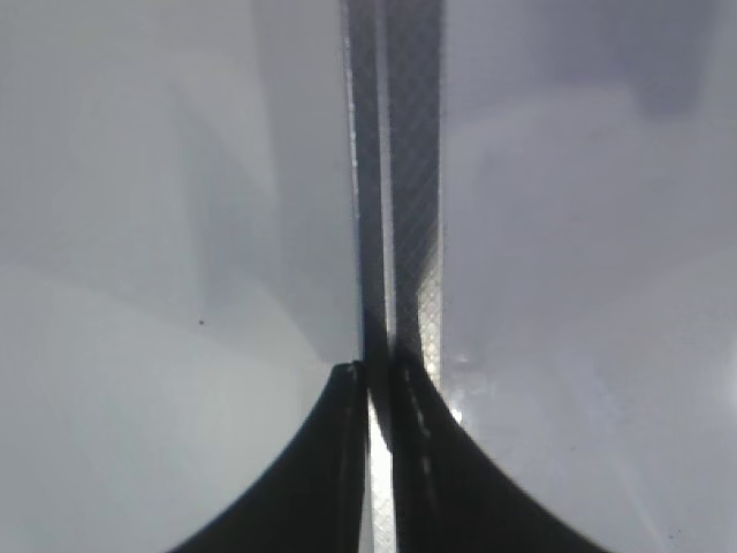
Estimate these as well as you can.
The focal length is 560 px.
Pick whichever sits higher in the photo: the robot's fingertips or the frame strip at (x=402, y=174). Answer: the frame strip at (x=402, y=174)
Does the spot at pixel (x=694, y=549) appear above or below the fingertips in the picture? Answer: below
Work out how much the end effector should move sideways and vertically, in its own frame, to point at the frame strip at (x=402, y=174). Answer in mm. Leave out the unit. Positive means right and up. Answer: 4, 52
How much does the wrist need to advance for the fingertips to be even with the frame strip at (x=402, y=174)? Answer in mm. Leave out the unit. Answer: 6
